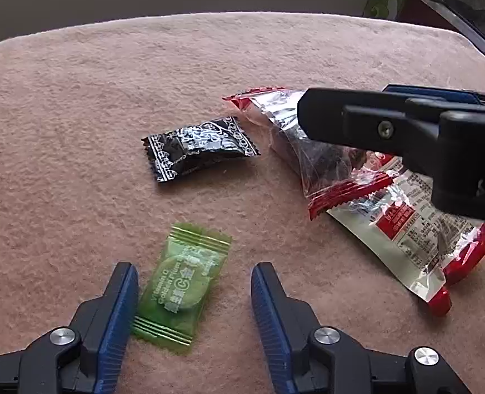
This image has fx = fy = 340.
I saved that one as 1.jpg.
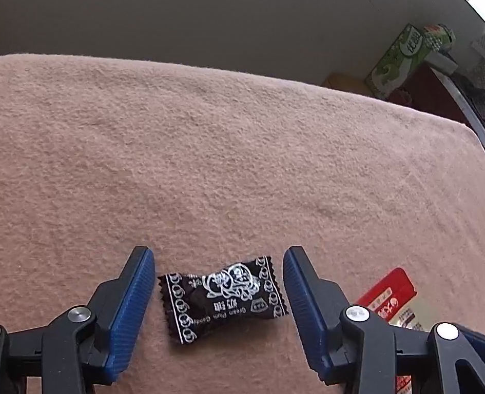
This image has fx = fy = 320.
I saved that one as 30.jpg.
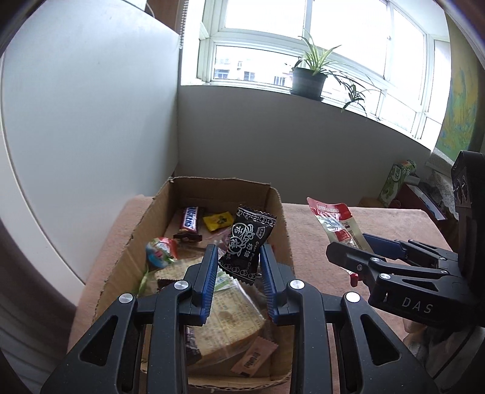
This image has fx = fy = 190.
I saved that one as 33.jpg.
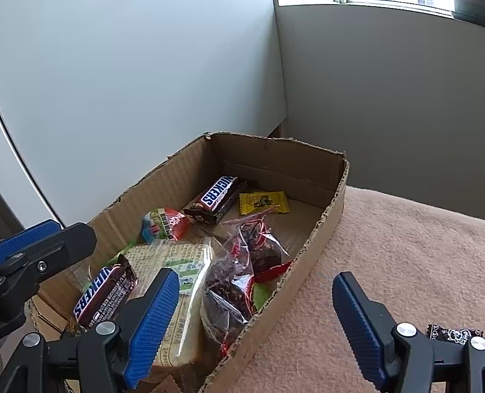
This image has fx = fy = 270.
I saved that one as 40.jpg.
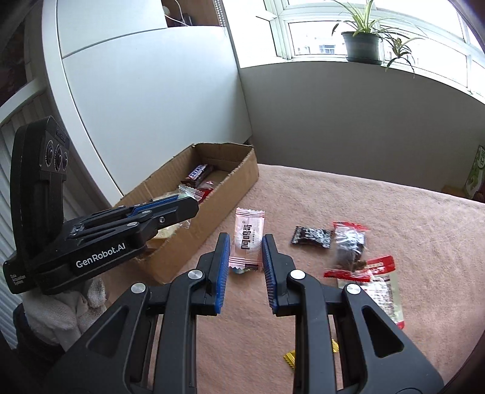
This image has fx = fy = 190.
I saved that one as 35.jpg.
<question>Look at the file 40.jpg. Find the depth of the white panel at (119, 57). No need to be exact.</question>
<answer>11 inches</answer>
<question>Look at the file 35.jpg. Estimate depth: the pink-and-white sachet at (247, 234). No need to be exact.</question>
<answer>5 inches</answer>
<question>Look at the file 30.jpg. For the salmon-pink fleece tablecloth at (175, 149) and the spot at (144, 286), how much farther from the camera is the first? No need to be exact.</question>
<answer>2 inches</answer>
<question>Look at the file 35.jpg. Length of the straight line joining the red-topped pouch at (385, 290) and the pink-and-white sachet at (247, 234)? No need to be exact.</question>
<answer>7 inches</answer>
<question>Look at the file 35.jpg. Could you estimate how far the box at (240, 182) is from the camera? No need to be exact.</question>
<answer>11 inches</answer>
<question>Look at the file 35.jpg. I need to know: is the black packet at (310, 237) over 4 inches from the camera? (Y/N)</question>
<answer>Y</answer>
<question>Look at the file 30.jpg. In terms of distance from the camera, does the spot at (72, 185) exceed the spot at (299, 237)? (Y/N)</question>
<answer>N</answer>
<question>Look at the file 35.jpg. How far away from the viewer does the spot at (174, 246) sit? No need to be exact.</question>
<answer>8 inches</answer>
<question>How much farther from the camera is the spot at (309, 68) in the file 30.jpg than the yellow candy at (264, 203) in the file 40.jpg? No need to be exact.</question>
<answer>21 inches</answer>
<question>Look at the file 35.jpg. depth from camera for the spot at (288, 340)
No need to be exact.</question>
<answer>5 inches</answer>
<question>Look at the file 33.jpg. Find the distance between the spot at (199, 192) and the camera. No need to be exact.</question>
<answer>11 inches</answer>
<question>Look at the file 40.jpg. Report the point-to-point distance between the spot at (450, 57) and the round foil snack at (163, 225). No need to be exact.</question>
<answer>25 inches</answer>
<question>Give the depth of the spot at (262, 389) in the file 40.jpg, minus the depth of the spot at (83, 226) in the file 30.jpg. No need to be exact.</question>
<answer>1 inch</answer>
